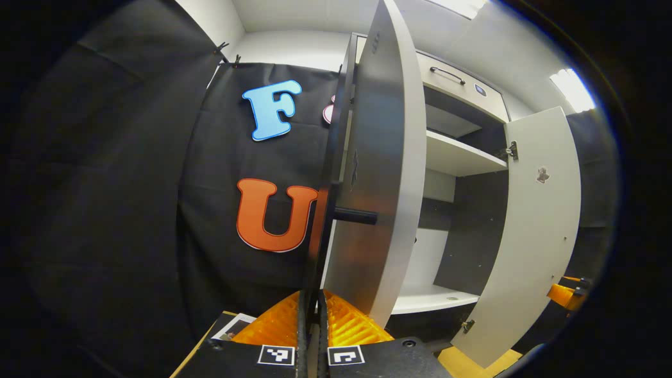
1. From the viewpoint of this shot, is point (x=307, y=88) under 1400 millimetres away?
yep
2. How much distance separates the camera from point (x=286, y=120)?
789 millimetres
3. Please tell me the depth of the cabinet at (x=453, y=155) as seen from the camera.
464 millimetres
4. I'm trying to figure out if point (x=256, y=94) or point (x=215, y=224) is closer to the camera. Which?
point (x=215, y=224)
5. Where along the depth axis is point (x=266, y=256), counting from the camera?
658 millimetres
